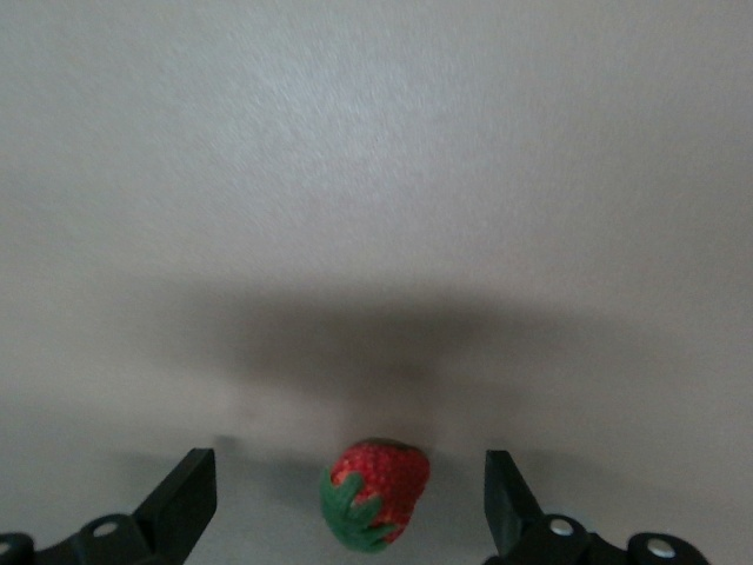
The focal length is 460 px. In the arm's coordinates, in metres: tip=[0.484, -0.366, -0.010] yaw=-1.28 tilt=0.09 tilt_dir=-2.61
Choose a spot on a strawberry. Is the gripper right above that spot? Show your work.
Strawberry: pixel (372, 489)
Going straight down, the gripper lands at: (351, 460)
Gap right in the image ≈ 0.008 m
Gap up in the image ≈ 0.006 m, ignoring height (the point only appears below the landing spot because of the viewpoint)
Image right, in the arm's axes = (cos(yaw), sin(yaw)) = (cos(-1.28), sin(-1.28)) = (0.287, -0.958)
Image up, in the arm's axes = (-sin(yaw), cos(yaw)) = (0.958, 0.287)
Move = gap right · image right + gap up · image up = 0.008 · (0.287, -0.958) + 0.006 · (0.958, 0.287) = (0.008, -0.006) m
New position = tip + move = (0.484, -0.366) + (0.008, -0.006) = (0.492, -0.372) m
Distance to move = √(0.008² + (-0.006)²) = 0.010 m
Lined up (within 0.02 m)? 0.010 < 0.02, so yes
